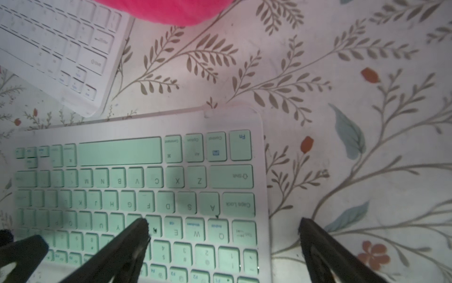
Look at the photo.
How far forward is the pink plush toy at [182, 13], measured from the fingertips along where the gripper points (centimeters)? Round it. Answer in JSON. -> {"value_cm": 5}
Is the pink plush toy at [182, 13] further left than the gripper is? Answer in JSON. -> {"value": true}
